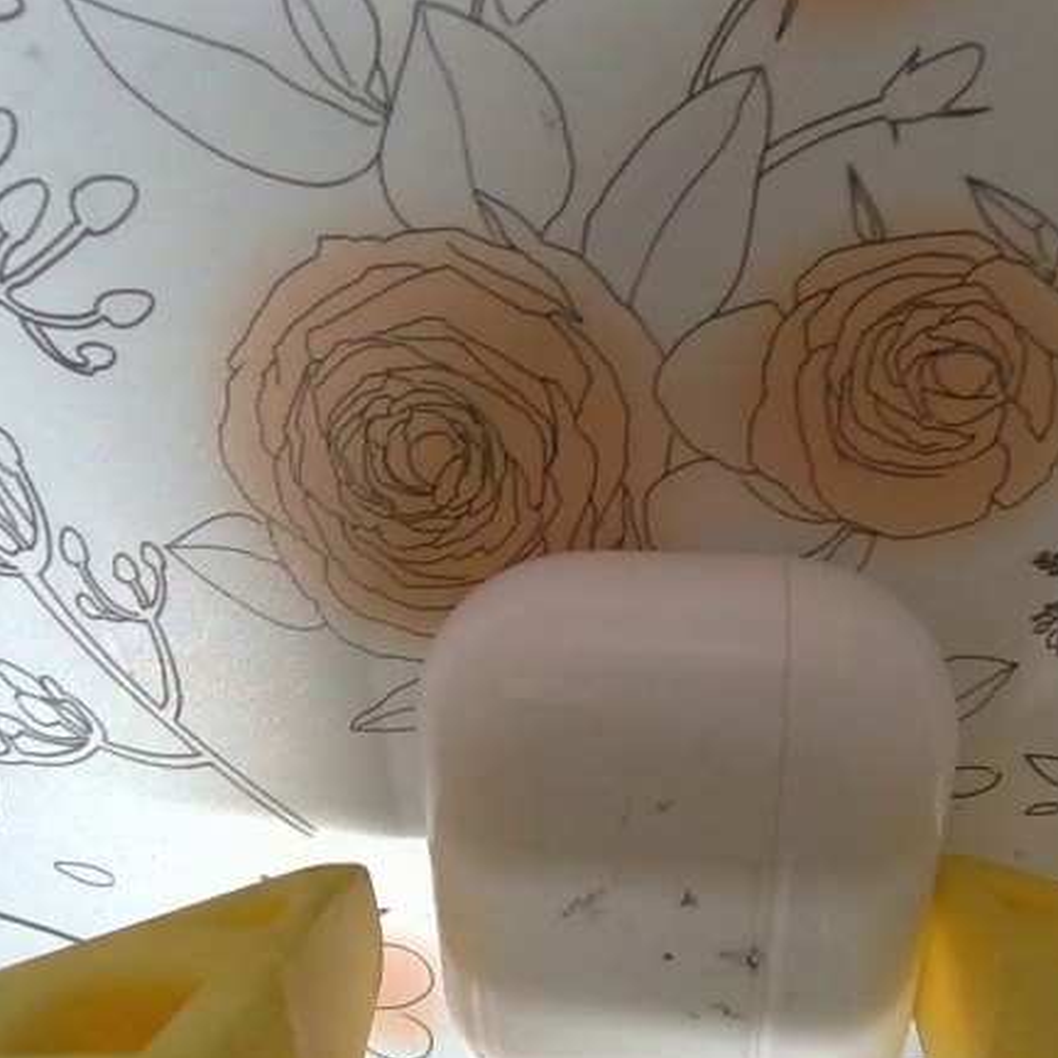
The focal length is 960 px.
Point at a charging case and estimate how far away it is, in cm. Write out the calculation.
Position in the image: (689, 750)
Edges: (432, 841), (939, 841)
Size in pixels = 939 − 432 = 507 px
True size ≈ 4.3 cm
Depth = focal length × true size / size in pixels = 960 × 4.3 / 507 = 8.1 cm
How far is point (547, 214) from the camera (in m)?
0.07
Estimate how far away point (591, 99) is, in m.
0.07
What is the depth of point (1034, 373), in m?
0.08
